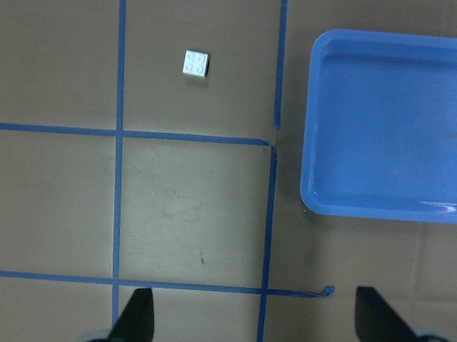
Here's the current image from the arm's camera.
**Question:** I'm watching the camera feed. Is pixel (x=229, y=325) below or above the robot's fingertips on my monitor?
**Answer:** below

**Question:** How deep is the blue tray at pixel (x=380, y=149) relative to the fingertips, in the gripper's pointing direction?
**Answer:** 35.1 centimeters

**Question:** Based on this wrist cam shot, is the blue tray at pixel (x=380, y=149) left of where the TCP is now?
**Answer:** no

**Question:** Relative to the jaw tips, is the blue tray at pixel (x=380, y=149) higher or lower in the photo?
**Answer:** higher

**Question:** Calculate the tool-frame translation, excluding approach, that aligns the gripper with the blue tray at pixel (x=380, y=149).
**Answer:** 21.6 centimeters to the right, then 5.5 centimeters up

